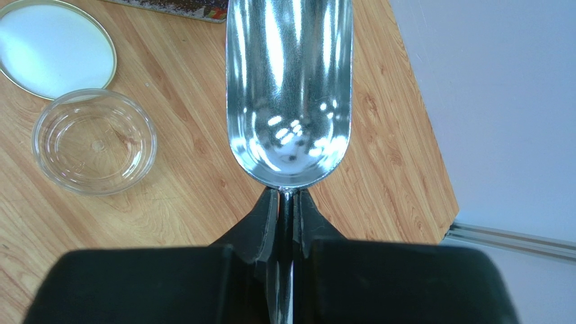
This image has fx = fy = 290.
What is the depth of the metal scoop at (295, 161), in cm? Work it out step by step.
Actual size ≈ 4.3 cm
Edges: (238, 161), (340, 161)
Size in the image = 340 - 238 = 102 px
Depth = focal length * actual size / size in the image = 290 * 4.3 / 102 = 12.2 cm
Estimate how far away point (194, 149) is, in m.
0.323
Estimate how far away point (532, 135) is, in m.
0.486
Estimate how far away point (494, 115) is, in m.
0.510
